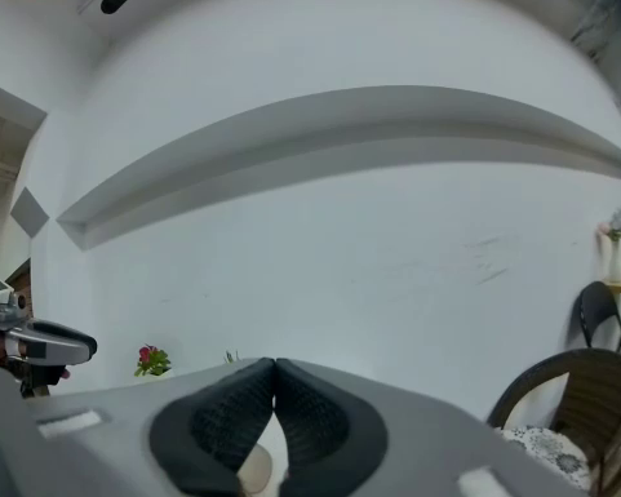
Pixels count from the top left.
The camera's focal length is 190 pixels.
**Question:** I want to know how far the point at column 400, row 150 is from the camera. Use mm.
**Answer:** 576

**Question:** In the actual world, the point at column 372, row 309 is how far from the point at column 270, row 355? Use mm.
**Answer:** 320

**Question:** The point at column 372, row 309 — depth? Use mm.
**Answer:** 521

